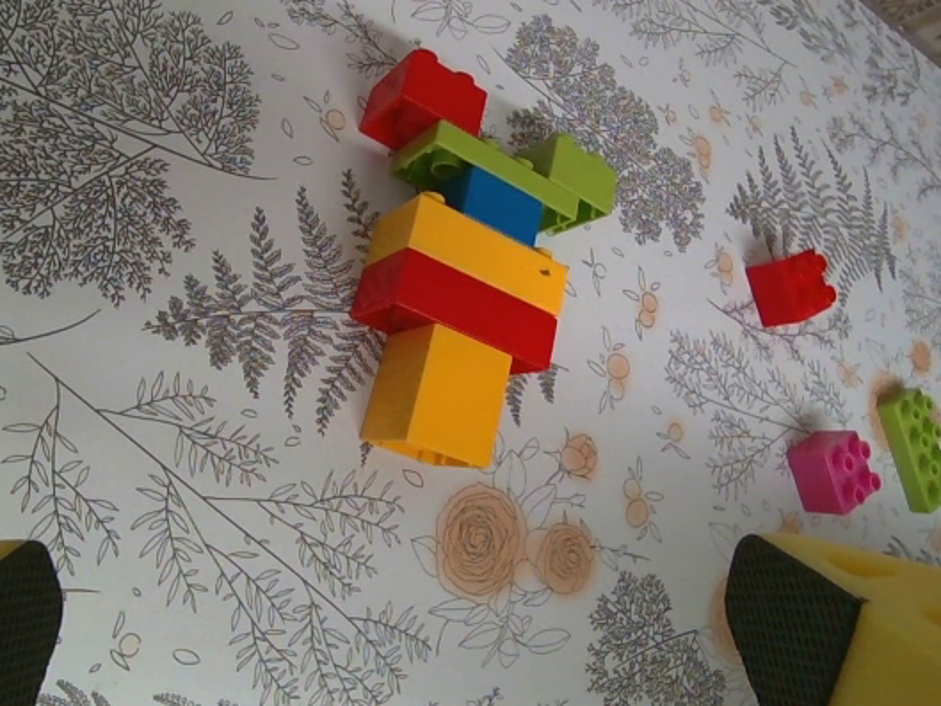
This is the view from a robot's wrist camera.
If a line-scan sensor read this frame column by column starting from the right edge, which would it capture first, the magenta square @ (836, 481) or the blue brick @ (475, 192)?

The magenta square

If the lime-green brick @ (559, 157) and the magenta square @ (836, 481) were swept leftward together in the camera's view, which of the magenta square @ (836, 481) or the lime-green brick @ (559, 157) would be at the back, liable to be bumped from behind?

The magenta square

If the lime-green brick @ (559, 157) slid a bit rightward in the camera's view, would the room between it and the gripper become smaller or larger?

Larger

